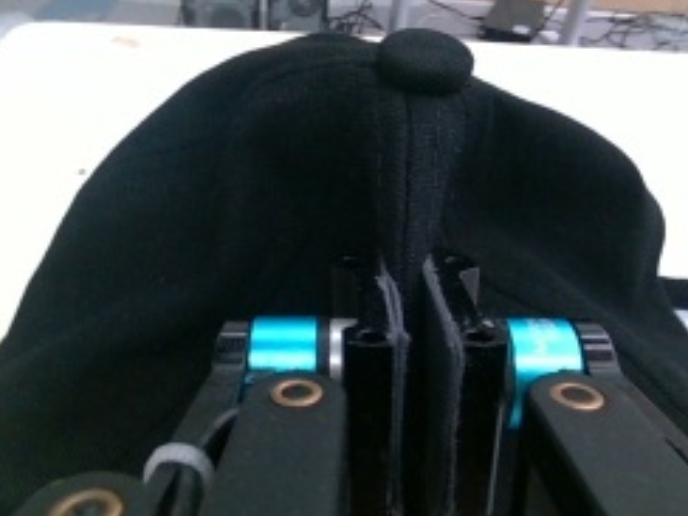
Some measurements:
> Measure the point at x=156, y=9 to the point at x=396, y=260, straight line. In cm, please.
about 236 cm
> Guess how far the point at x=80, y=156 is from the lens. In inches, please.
about 12 in
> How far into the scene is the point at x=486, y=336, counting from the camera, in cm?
about 8 cm
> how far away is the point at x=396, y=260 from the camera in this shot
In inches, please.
about 4 in
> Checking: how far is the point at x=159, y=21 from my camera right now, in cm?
about 211 cm
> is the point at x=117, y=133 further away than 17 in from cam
no
